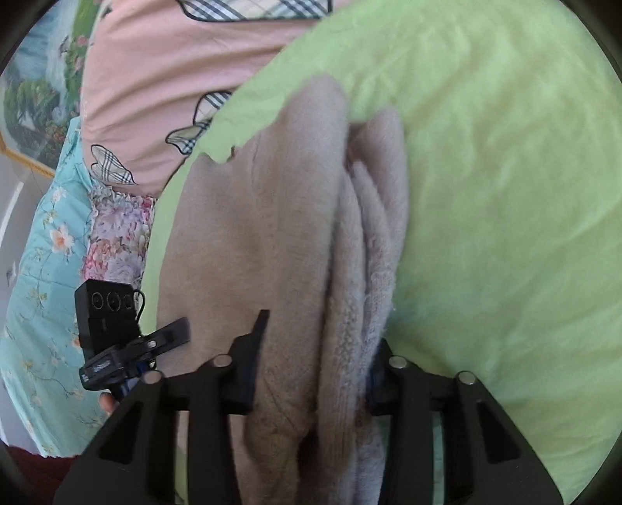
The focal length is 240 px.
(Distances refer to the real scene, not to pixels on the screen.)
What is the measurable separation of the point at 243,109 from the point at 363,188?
0.851ft

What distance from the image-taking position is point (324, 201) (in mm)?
93

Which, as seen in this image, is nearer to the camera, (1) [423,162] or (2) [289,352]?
(2) [289,352]

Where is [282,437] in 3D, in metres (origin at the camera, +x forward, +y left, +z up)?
(0.069, 0.010, -0.066)

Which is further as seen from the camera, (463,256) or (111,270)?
(111,270)

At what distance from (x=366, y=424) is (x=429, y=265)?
6.9 centimetres

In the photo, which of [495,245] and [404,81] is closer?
[495,245]

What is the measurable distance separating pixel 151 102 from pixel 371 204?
426mm

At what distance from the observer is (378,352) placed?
8.2 cm

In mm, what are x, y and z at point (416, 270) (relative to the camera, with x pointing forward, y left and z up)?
(97, -47, -6)

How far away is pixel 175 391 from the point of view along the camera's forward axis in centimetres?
6.4

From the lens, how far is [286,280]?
0.090 m

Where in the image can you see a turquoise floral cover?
(43, 272)

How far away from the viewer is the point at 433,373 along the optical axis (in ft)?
0.252

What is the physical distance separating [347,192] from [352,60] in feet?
0.513

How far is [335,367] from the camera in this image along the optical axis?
7.4cm

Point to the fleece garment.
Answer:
(264, 233)

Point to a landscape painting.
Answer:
[35,97]

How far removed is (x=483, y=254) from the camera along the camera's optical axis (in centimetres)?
7.4

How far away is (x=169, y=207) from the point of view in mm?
446
